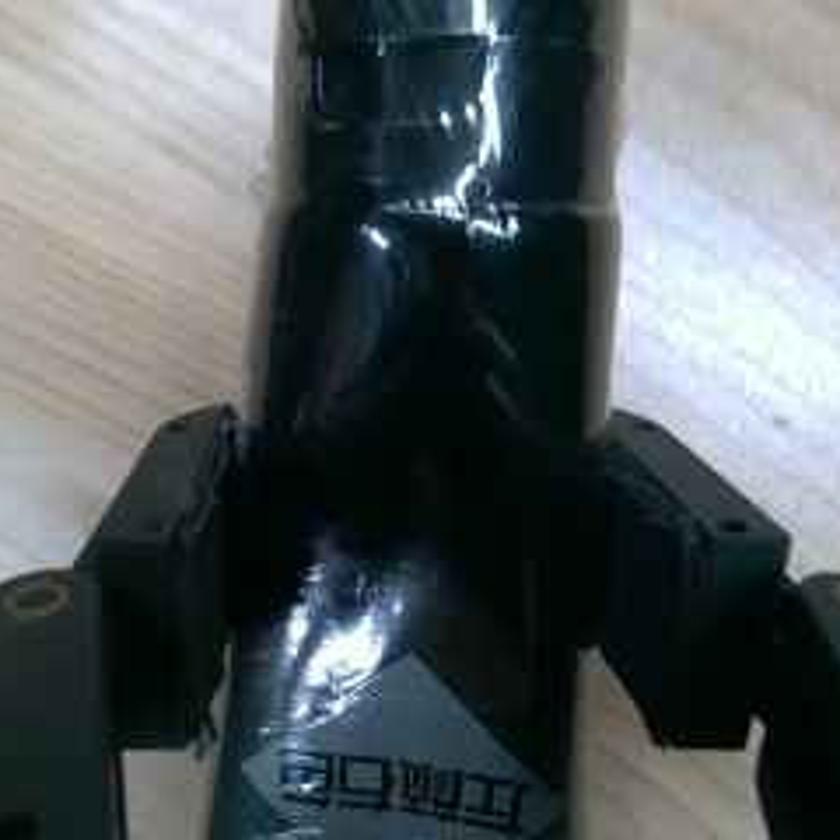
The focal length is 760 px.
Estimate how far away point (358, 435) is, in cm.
7.5
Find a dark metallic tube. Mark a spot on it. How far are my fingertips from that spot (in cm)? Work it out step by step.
Where the fingertips would meet: pixel (398, 463), depth ≈ 11.2 cm
Dark metallic tube: pixel (414, 586), depth ≈ 7.5 cm
Forward = object depth - fingertip depth = 7.5 - 11.2 = -3.7 cm
Right of the fingertips ≈ -0.1 cm
Down from the fingertips ≈ 1.0 cm
Total distance = √(forward² + right² + down²) = √((-3.7)² + (-0.1)² + 1.0²) = 3.8 cm
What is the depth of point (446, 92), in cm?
7.1
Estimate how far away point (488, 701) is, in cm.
7.5
